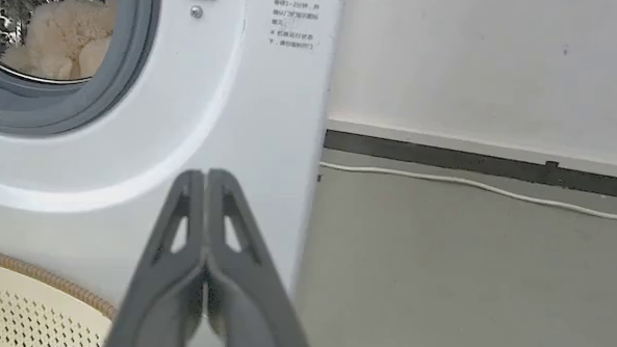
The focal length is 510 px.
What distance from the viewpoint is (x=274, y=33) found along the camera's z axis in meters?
0.340

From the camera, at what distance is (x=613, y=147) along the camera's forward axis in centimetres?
96.7

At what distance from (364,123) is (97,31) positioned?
1.831ft

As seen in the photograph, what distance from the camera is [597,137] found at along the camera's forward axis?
96.1cm

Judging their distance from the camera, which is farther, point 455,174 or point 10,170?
point 455,174

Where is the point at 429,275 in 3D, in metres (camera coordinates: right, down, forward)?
(0.171, 0.151, 0.821)

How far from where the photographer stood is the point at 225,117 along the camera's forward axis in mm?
383

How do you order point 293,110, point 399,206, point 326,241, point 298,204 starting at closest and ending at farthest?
point 293,110 < point 298,204 < point 326,241 < point 399,206

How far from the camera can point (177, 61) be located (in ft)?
1.254

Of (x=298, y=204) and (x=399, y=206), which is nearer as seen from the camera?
(x=298, y=204)

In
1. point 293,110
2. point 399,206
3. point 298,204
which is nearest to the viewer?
point 293,110

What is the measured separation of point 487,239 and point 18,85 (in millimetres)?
739

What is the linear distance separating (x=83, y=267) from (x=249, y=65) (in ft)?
1.042

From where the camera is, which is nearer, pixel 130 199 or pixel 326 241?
pixel 130 199

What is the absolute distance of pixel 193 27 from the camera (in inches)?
14.32

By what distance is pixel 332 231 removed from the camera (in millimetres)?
867

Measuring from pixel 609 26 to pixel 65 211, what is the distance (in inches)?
32.17

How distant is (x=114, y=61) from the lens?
0.385m

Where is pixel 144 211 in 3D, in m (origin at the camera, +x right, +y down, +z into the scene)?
(-0.151, 0.036, 0.454)

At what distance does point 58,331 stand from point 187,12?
0.415m

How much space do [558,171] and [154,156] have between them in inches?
31.00

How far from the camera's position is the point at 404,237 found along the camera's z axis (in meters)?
0.878

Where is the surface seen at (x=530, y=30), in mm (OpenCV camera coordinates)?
(333, -222, 869)
